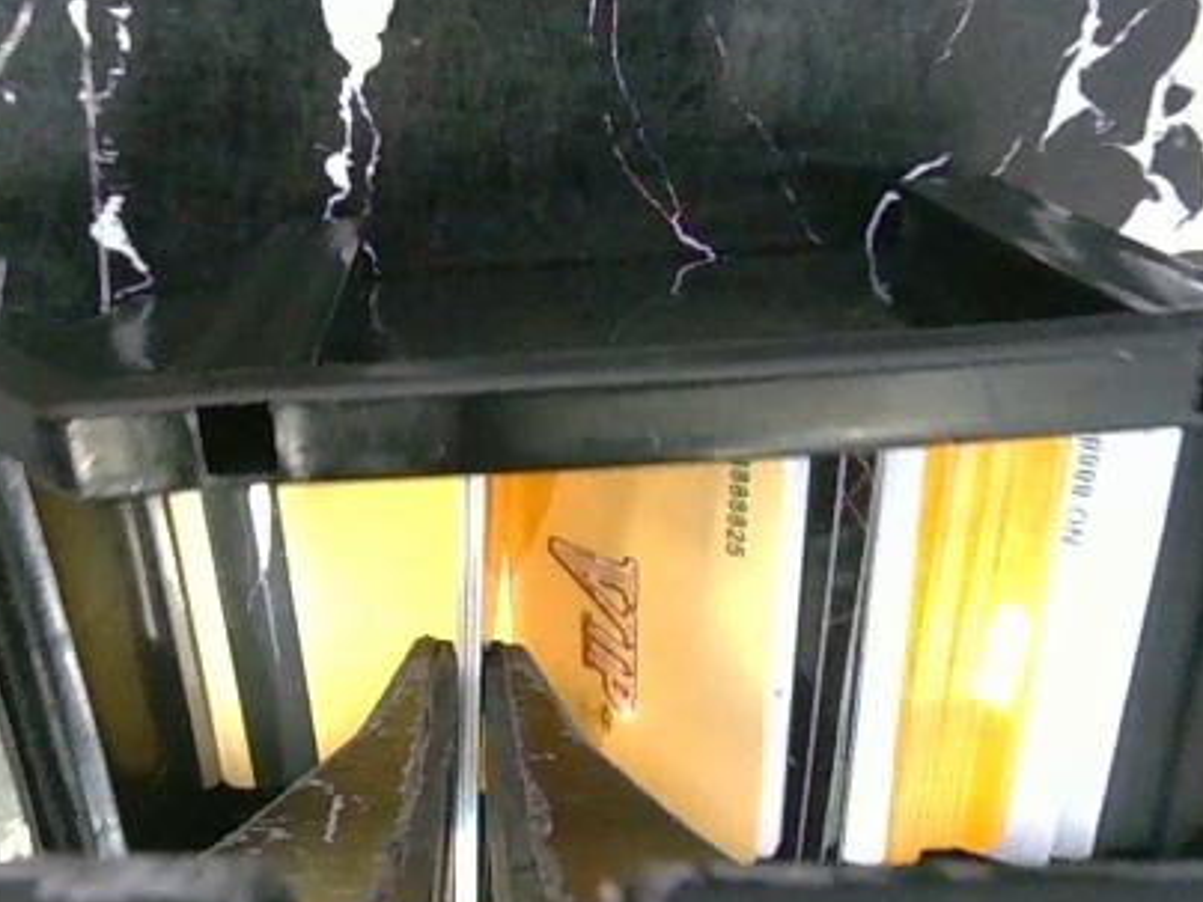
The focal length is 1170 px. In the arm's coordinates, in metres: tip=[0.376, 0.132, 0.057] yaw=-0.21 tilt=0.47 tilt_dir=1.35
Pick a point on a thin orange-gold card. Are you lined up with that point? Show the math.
Thin orange-gold card: pixel (650, 581)
Where the gripper would land: (475, 521)
Gap right in the image: about 0.025 m
Gap up in the image: about 0.003 m
Image right, in the arm's axes = (cos(yaw), sin(yaw)) = (cos(-0.21), sin(-0.21)) = (0.978, -0.208)
Image up, in the arm's axes = (-sin(yaw), cos(yaw)) = (0.208, 0.978)
Move = gap right * image right + gap up * image up = 0.025 * (0.978, -0.208) + 0.003 * (0.208, 0.978) = (0.025, -0.002) m
Target = tip + move = (0.376, 0.132) + (0.025, -0.002) = (0.401, 0.130) m
Distance to move = sqrt(0.025^2 + (-0.002)^2) = 0.025 m
Lined up (within 0.02 m)? 0.025 >= 0.02, so no
